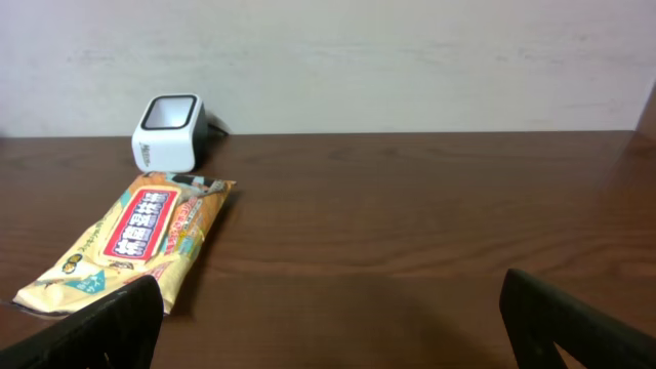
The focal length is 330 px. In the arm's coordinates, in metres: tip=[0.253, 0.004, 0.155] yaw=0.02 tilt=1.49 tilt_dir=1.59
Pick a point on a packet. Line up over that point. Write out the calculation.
Packet: at (145, 240)
Going straight down, the gripper lands: below the image
Error right in the image ≈ -0.170 m
Error up in the image ≈ 0.172 m
Image right, in the arm's axes = (cos(yaw), sin(yaw)) = (cos(0.02), sin(0.02)) = (1.000, 0.020)
Image up, in the arm's axes = (-sin(yaw), cos(yaw)) = (-0.020, 1.000)
Move = error right × image right + error up × image up = -0.170 × (1.000, 0.020) + 0.172 × (-0.020, 1.000) = (-0.173, 0.169) m
Target = tip + move = (0.253, 0.004) + (-0.173, 0.169) = (0.080, 0.173) m
Distance to move = √((-0.173)² + 0.169²) = 0.242 m
Lined up already (within 0.02 m)? 0.242 ≥ 0.02, so no
